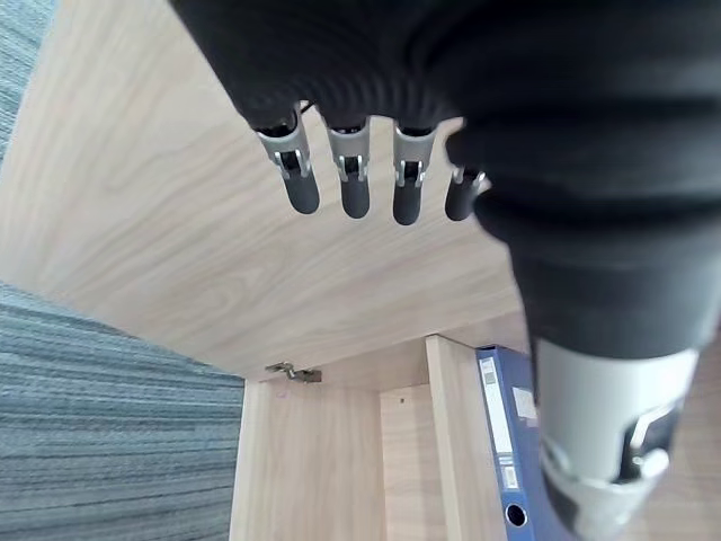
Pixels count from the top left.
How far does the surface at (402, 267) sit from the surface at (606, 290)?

Somewhere around 30.9cm.

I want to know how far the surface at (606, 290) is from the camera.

5.8cm from the camera.

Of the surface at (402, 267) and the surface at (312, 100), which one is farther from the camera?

The surface at (402, 267).

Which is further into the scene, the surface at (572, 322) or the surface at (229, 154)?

That would be the surface at (229, 154).

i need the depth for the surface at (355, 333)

It's 49.0cm away.

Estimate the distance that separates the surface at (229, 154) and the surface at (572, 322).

My estimate is 27.6cm.

